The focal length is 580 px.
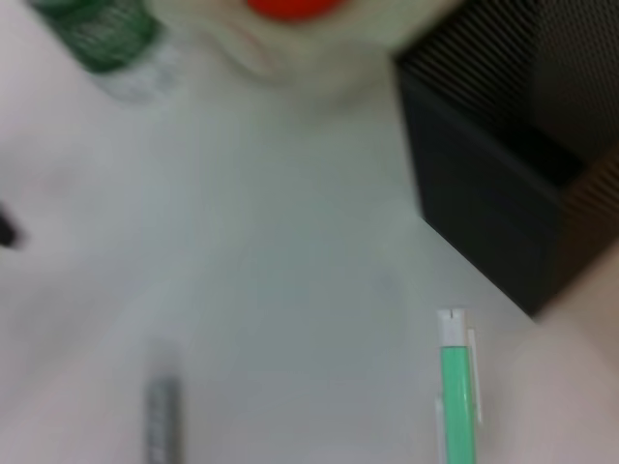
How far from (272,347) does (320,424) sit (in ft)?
0.14

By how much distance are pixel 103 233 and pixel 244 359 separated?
113 millimetres

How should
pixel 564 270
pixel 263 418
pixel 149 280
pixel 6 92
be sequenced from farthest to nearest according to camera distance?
1. pixel 6 92
2. pixel 149 280
3. pixel 263 418
4. pixel 564 270

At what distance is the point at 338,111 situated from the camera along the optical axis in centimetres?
32.0

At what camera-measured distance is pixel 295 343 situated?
0.27 meters

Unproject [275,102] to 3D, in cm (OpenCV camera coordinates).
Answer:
(-2.3, -7.4, 33.2)

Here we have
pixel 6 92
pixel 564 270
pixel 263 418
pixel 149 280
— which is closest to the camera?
pixel 564 270

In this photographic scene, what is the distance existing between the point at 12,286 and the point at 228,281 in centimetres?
12.6

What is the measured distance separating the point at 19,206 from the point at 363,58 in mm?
216

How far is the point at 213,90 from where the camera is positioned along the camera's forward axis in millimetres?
347

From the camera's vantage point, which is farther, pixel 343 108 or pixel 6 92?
pixel 6 92

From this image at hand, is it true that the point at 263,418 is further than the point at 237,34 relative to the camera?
No

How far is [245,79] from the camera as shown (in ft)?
1.13

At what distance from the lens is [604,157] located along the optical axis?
0.540 feet

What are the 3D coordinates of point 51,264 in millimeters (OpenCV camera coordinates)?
(-145, 17, 324)

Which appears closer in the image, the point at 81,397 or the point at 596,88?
the point at 596,88

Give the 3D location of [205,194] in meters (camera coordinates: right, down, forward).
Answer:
(-0.060, -0.021, 0.319)

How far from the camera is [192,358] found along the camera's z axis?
0.925ft

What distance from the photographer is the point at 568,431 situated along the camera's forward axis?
0.762 feet

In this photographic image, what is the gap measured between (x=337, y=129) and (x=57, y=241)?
0.17m

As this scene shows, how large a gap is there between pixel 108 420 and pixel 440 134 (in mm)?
202

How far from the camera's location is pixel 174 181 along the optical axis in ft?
1.07

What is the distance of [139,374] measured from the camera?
28.5 cm
